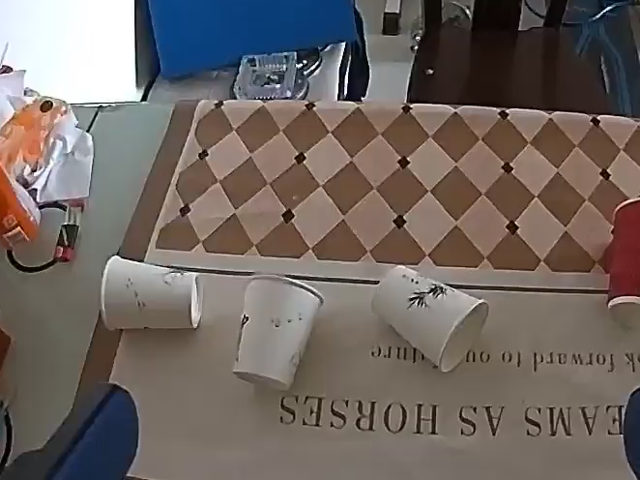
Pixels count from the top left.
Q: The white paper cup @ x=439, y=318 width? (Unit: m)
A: The span of the white paper cup @ x=439, y=318 from edge to edge is 0.062m.
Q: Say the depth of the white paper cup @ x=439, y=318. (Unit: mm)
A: The white paper cup @ x=439, y=318 has a depth from the camera of 510mm.
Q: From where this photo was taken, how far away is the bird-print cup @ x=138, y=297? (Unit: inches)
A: The bird-print cup @ x=138, y=297 has a depth from the camera of 21.0in.
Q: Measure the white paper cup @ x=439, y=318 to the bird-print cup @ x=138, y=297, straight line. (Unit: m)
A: In the real scene, the white paper cup @ x=439, y=318 and the bird-print cup @ x=138, y=297 are separated by 0.283m, point to point.
